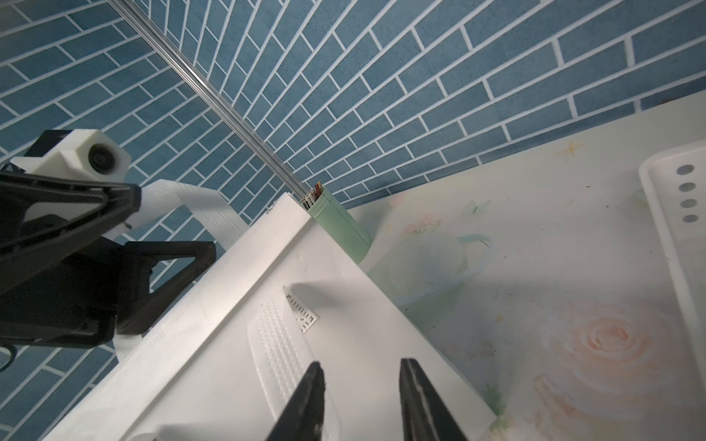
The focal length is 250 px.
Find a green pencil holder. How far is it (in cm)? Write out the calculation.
Position in the image: (332, 216)
Opposite edges: (316, 200), (366, 253)
Size in pixels = √((366 - 316)² + (253 - 200)²) = 73 px
True size ≈ 15.7 cm
Depth = focal length · true size / size in pixels = 250 · 15.7 / 73 = 53.8 cm
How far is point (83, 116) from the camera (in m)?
0.56
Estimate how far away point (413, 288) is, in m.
0.39
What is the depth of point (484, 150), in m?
0.49
